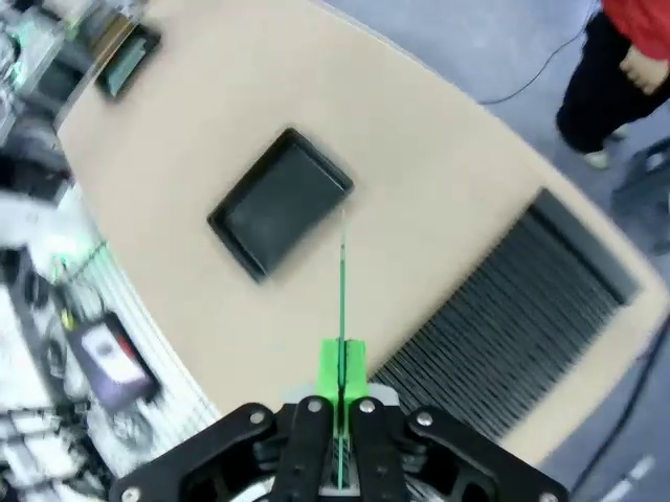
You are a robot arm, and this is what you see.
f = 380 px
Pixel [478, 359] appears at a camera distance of 41.8 centimeters.
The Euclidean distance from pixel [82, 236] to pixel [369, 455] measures 103.5 centimeters.
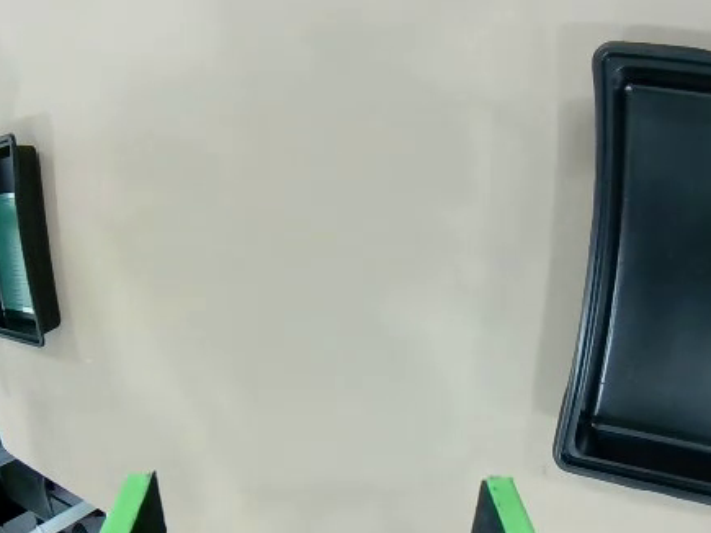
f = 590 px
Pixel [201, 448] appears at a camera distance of 41.8 centimeters.
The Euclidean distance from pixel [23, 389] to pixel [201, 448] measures 27.5 centimeters.
